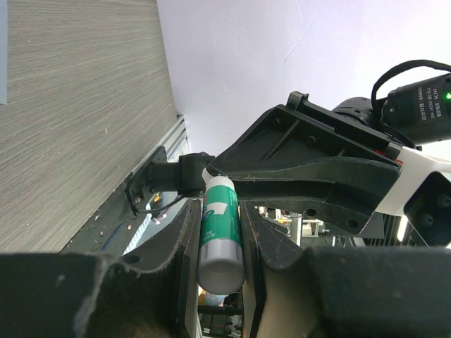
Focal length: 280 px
Q1. Tell me the width of the glue stick in the real world. (Unit: inches)
A1. 0.7 inches or so.

Q2. How far is the glue stick from me, looking through this camera (inches)?
A2. Somewhere near 4.0 inches.

